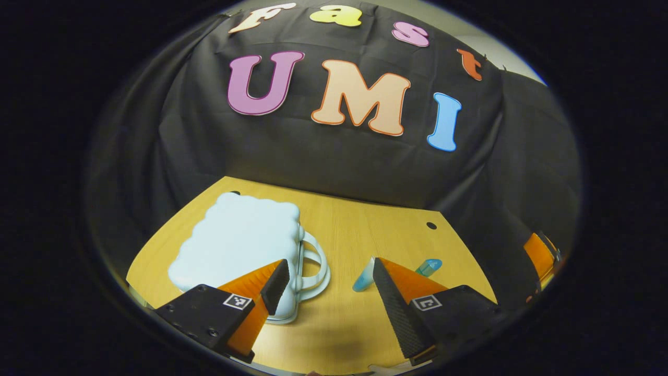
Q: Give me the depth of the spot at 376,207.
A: 28.6 inches
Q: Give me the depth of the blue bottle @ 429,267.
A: 8.7 inches
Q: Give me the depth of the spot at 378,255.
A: 18.3 inches
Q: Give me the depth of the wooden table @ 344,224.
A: 22.8 inches
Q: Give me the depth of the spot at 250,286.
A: 3.4 inches
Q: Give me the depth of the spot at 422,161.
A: 24.4 inches
